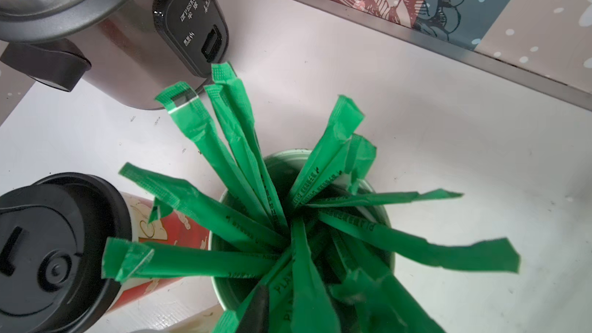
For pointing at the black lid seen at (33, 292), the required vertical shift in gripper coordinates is down.
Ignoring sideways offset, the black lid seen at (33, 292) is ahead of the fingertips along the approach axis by 1.8 cm.
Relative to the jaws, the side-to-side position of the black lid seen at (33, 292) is 13.0 cm left.
